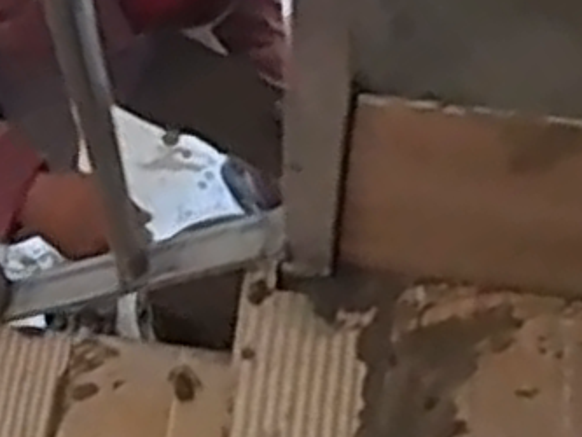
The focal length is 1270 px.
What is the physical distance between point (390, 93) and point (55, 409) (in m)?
0.54

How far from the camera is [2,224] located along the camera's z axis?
1.13 metres

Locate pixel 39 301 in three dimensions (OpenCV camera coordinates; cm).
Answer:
(-20.8, 6.8, 104.2)

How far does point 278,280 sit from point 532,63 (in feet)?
0.93

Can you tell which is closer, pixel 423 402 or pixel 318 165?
pixel 318 165

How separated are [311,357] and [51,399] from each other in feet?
1.08

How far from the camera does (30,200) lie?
1101mm

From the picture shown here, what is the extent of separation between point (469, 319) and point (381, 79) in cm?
25.9

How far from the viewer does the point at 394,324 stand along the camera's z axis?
90.1cm

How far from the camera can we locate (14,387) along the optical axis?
44.19 inches

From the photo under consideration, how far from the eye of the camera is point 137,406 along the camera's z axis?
1.12 m

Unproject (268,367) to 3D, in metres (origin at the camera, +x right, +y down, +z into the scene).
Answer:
(-0.016, 0.102, 0.877)

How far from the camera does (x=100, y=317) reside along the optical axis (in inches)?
44.97

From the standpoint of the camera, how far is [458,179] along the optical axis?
79.0cm

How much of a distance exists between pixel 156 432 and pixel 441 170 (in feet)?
1.44

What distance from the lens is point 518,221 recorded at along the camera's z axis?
32.54 inches

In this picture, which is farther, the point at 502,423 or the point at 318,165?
the point at 502,423

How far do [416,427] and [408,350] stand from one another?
5.3 centimetres

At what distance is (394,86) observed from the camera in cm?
69.6

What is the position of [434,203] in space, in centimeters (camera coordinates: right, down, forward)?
(9.2, -1.0, 82.3)
